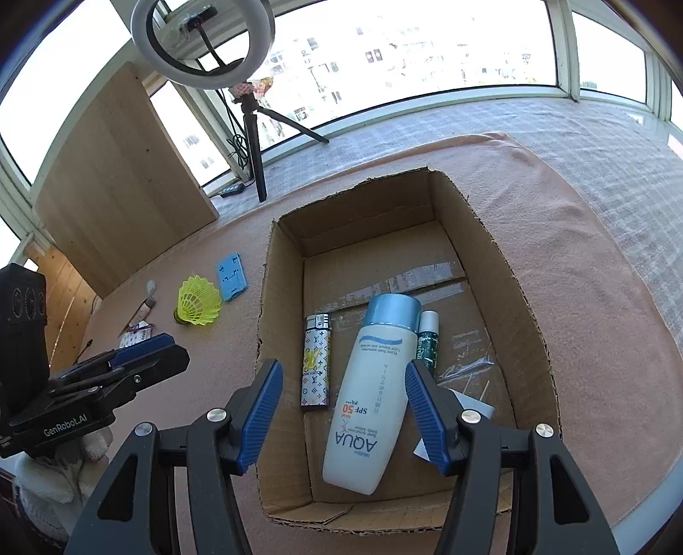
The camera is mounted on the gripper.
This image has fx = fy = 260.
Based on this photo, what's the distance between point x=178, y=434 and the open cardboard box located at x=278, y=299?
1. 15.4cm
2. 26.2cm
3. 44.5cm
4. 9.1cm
1
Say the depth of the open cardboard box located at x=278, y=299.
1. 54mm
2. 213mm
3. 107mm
2
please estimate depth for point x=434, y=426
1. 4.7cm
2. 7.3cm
2
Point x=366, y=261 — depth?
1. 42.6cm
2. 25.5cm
2
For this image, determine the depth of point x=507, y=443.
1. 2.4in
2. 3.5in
1
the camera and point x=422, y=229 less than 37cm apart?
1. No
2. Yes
2
